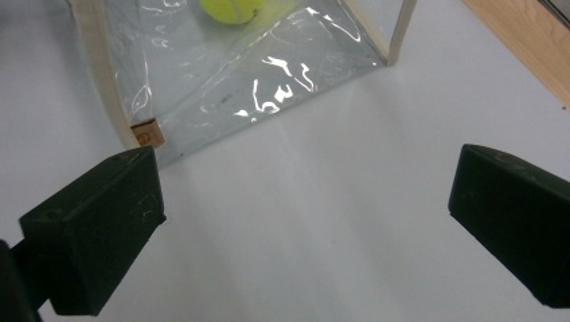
Distance between the box seen at (256, 74) and the point at (94, 87) please
Give it in mm.
around 148 mm
Distance between the point at (378, 299) and the point at (108, 239) please
Give it in mm.
around 200 mm
Distance between the point at (304, 255) and the point at (225, 176) please
Give it in mm.
around 89 mm
Distance between the point at (537, 43) and the point at (430, 152) please
Give it in mm.
around 186 mm
What's the camera's distance to the point at (430, 152) in mm?
around 247 mm
